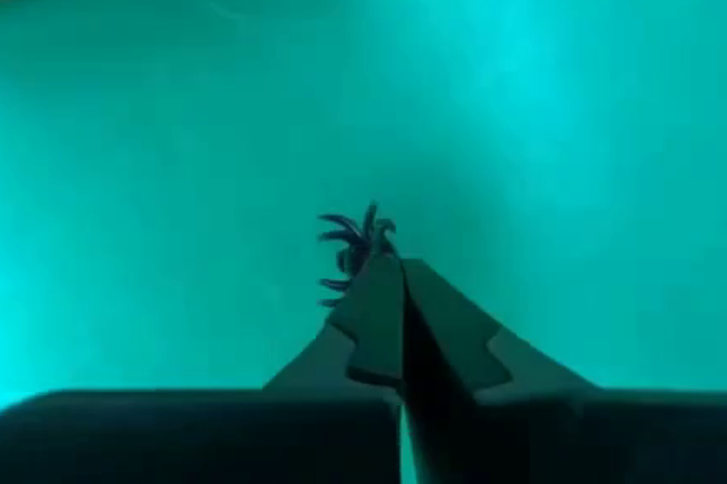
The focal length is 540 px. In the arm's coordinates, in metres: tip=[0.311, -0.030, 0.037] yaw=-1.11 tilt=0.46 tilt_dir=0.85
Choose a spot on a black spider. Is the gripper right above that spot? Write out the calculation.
Black spider: pixel (351, 239)
Spot straight below the gripper: (410, 271)
Error right in the image ≈ -0.014 m
Error up in the image ≈ 0.008 m
Image right, in the arm's axes = (cos(yaw), sin(yaw)) = (cos(-1.11), sin(-1.11)) = (0.445, -0.896)
Image up, in the arm's axes = (-sin(yaw), cos(yaw)) = (0.896, 0.445)
Move = error right · image right + error up · image up = -0.014 · (0.445, -0.896) + 0.008 · (0.896, 0.445) = (0.001, 0.016) m
New position = tip + move = (0.311, -0.030) + (0.001, 0.016) = (0.312, -0.014) m
Distance to move = √(0.001² + 0.016²) = 0.016 m
Lined up (within 0.02 m)? 0.016 < 0.02, so yes
